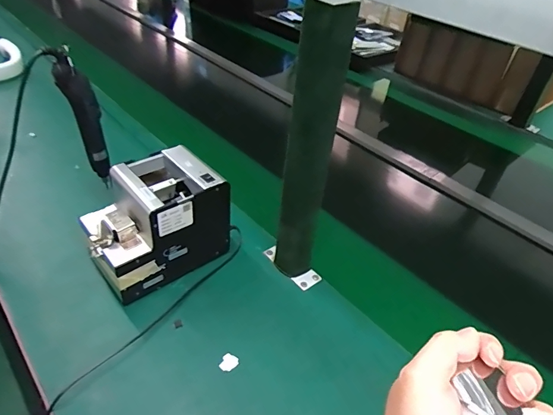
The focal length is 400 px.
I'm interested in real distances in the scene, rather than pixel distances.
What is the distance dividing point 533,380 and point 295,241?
0.373 m

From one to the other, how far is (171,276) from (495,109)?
1.128 m

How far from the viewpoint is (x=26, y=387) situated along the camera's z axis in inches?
27.91

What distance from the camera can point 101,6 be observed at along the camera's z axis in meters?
1.921

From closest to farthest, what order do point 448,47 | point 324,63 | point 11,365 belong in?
point 324,63, point 11,365, point 448,47

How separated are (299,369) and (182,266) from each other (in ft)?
0.733

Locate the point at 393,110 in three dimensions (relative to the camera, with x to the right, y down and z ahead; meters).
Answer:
(0.447, -0.370, 1.519)

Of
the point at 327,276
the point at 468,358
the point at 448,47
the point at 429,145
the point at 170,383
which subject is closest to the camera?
the point at 468,358

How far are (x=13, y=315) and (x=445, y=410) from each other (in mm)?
565

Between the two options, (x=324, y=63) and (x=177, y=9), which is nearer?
(x=324, y=63)

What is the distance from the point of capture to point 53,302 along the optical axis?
0.562 m

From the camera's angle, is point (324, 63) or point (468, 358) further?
point (324, 63)

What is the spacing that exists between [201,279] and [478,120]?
3.609 ft

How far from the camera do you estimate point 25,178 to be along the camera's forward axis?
2.473 feet

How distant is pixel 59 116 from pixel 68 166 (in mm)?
162

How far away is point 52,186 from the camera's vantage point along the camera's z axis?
74.2cm

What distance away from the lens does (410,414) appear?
0.227 meters

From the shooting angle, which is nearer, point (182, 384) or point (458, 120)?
point (182, 384)

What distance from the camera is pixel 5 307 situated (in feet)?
1.858

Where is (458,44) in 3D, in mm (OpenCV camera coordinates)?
(549, -490, 1204)

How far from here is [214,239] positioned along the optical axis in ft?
2.025

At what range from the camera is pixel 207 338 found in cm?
53.1

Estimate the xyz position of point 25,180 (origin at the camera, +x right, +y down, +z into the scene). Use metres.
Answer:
(-0.472, -0.051, 0.752)
